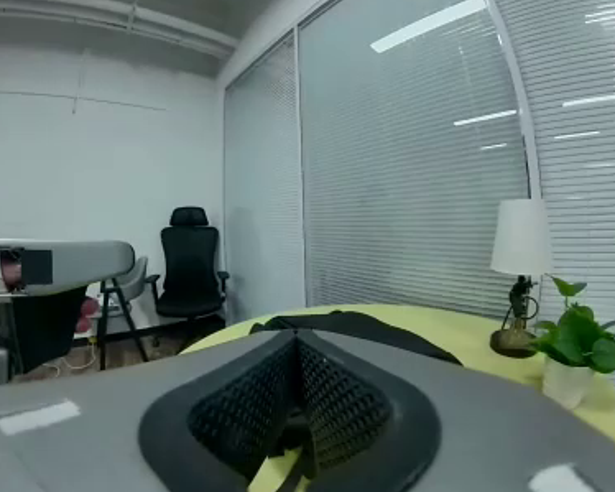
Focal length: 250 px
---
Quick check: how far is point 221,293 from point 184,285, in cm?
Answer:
34
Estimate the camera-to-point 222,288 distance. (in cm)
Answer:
204
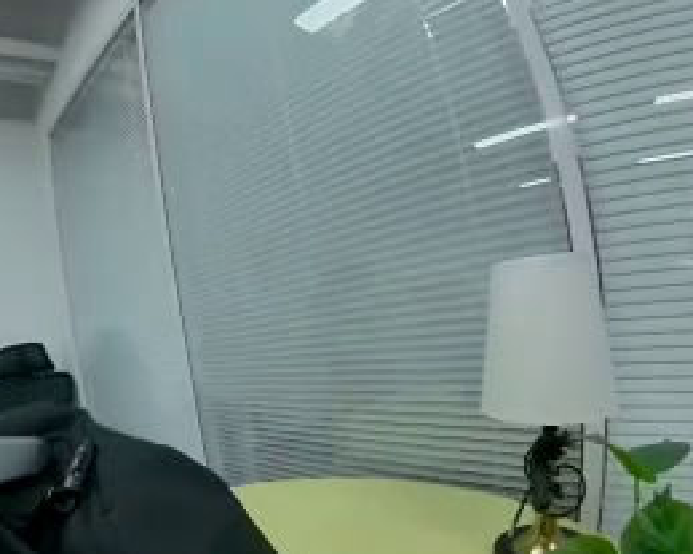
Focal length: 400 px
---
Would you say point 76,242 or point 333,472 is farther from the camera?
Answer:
point 76,242
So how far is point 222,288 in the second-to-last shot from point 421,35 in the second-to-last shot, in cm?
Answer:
215
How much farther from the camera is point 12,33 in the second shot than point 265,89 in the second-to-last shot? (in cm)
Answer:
30
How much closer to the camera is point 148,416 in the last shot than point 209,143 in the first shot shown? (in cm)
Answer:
81
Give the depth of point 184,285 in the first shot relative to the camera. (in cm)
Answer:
206
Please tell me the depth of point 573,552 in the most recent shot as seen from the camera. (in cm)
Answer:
29
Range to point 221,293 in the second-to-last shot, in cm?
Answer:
205
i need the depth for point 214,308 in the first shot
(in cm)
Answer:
181
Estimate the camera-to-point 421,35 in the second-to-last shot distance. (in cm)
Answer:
77
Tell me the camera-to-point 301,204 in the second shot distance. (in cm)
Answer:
96
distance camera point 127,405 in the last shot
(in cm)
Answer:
150
